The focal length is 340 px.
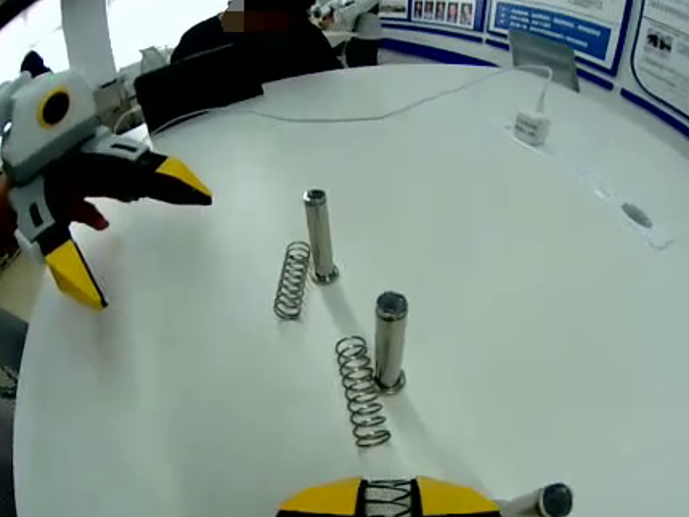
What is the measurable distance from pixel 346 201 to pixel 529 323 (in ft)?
0.538

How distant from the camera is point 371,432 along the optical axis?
0.133m

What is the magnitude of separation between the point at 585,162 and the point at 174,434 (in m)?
0.487

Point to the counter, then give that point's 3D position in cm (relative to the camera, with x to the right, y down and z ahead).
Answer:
(641, 374), at (17.5, 6.1, 13.4)

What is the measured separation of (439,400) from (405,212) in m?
0.149

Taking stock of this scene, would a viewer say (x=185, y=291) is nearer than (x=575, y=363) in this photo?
No

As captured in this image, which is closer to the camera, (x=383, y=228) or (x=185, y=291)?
(x=185, y=291)

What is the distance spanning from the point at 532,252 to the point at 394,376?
14.5 centimetres

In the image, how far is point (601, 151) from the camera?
0.381 metres

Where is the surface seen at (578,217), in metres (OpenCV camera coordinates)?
(0.204, -0.046, 0.248)

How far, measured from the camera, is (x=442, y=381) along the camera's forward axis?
0.490ft

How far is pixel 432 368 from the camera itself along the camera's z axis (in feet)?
0.508

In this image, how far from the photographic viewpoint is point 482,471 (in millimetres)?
114

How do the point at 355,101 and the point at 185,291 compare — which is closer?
the point at 185,291

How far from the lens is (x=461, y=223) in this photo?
0.240 m

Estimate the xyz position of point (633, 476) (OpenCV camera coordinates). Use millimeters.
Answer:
(141, 101, 93)

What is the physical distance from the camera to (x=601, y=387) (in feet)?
0.438

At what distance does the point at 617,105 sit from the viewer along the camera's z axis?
4.630 ft
